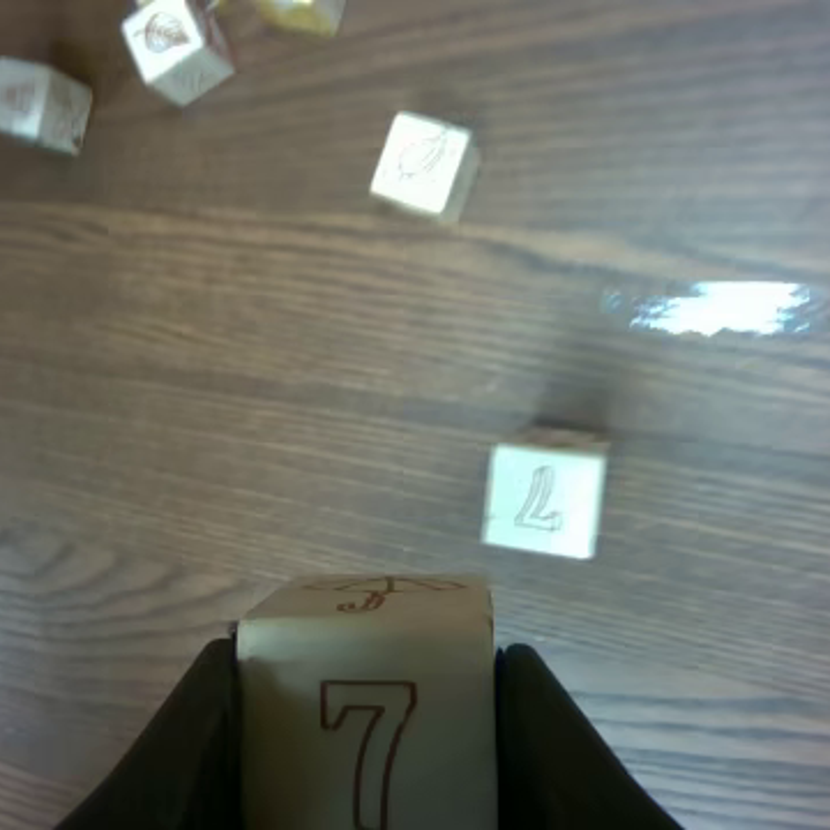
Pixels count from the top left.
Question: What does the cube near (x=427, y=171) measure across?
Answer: I'd put it at 1.4 in.

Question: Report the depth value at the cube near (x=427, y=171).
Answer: That's 10.9 in.

